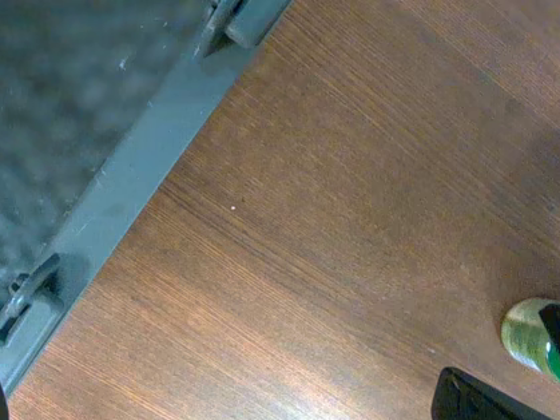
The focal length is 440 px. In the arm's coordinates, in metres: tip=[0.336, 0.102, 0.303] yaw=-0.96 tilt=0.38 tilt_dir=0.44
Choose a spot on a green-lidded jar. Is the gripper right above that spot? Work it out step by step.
Green-lidded jar: pixel (525, 340)
Where the gripper would land: (199, 251)
Error right in the picture ≈ 0.300 m
Error up in the picture ≈ -0.078 m
Picture right, in the arm's axes = (cos(yaw), sin(yaw)) = (cos(-0.96), sin(-0.96)) = (0.574, -0.819)
Picture up, in the arm's axes = (-sin(yaw), cos(yaw)) = (0.819, 0.574)
Move = error right × picture right + error up × picture up = 0.300 × (0.574, -0.819) + (-0.078) × (0.819, 0.574) = (0.108, -0.290) m
Goal = tip + move = (0.336, 0.102) + (0.108, -0.290) = (0.444, -0.188) m
Distance to move = √(0.108² + (-0.290)²) = 0.309 m
Lined up (within 0.02 m)? 0.309 ≥ 0.02, so no
